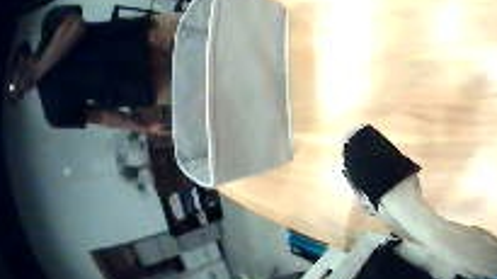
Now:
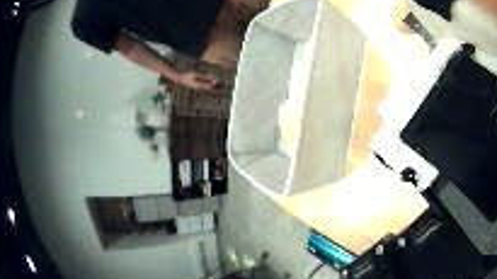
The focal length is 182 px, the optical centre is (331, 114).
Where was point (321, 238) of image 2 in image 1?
[299, 237]
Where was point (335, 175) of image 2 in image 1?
[279, 157]
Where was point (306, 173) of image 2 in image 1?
[234, 155]
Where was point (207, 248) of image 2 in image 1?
[219, 278]
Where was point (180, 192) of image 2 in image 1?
[176, 227]
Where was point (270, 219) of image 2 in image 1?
[269, 233]
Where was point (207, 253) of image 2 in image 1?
out of view
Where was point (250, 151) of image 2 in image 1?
[197, 153]
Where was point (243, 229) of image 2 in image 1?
[249, 250]
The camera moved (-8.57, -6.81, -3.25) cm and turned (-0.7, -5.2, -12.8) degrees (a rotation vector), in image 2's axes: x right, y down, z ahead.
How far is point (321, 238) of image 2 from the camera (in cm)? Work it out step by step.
Match in image 1: (299, 237)
Lens distortion: too large to triangulate
Depth by eye ≈ 48.7 cm
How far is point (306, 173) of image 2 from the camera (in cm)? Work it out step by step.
Match in image 1: (234, 155)
Lens distortion: too large to triangulate
Depth by eye ≈ 28.2 cm
